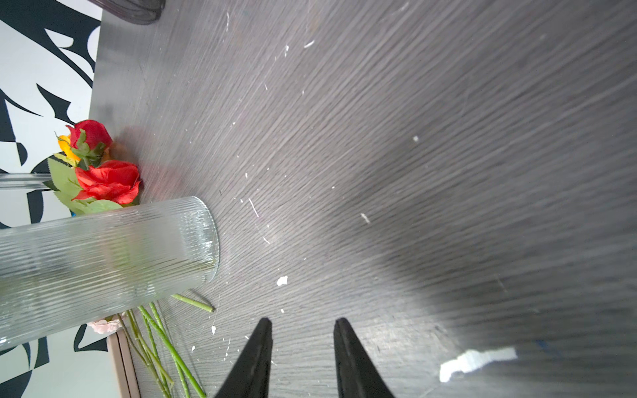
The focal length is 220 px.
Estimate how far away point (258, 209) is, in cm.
17.0
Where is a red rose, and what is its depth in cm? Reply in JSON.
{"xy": [109, 181], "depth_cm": 30.9}
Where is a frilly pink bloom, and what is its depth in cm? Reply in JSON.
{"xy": [105, 326], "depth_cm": 47.3}
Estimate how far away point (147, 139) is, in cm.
30.4
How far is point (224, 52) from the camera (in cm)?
17.4
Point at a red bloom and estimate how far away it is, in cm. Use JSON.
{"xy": [98, 136], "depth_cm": 38.2}
